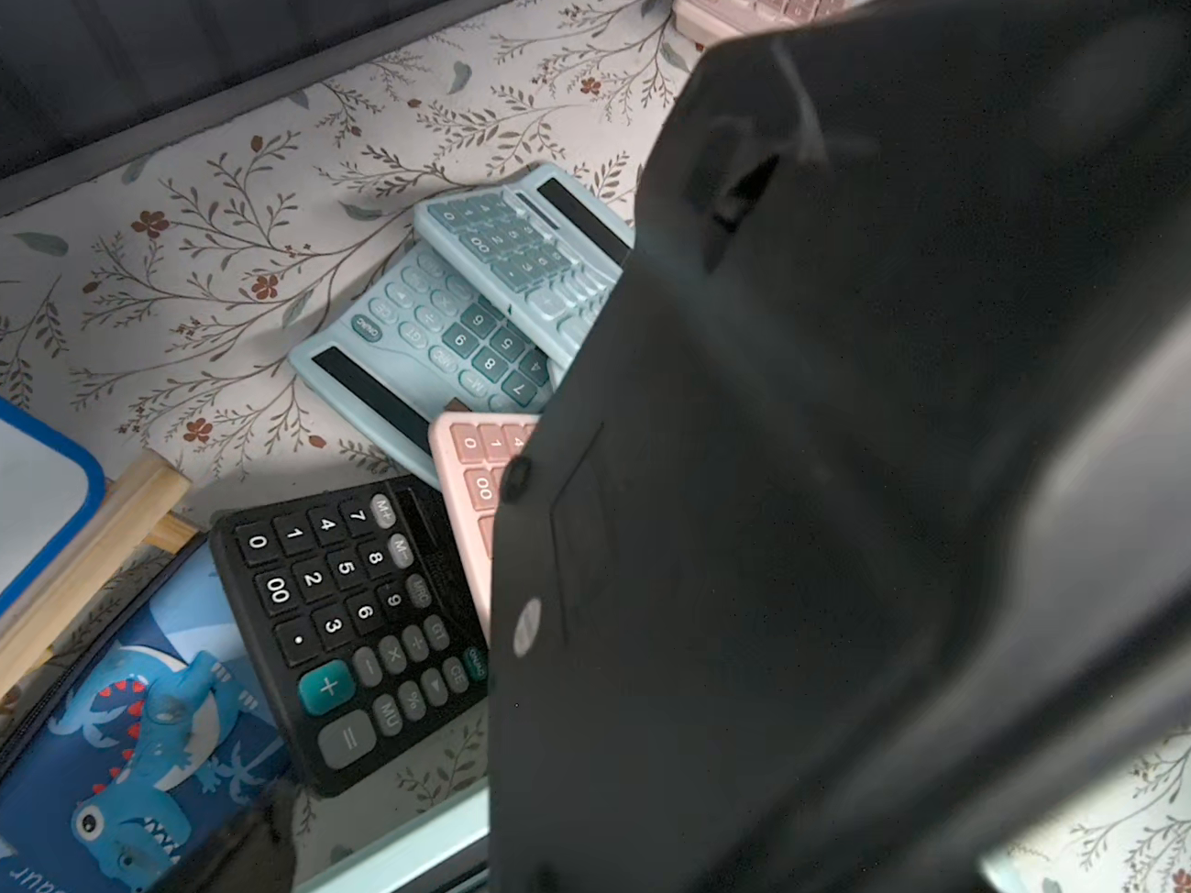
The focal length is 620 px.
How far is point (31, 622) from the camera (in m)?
0.23
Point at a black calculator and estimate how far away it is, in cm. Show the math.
Pixel: (343, 580)
Edges: (318, 495), (396, 756)
Apparent size = √((396 − 318)² + (756 − 495)²) = 272 px
Actual size ≈ 11.7 cm
Depth = focal length × actual size ÷ apparent size = 620 × 11.7 ÷ 272 = 26.7 cm
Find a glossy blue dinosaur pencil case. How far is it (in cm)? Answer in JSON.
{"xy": [148, 748], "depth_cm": 27.2}
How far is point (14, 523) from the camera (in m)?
0.23
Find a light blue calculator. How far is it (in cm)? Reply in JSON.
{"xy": [538, 244], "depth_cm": 35.3}
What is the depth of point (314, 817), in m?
0.31
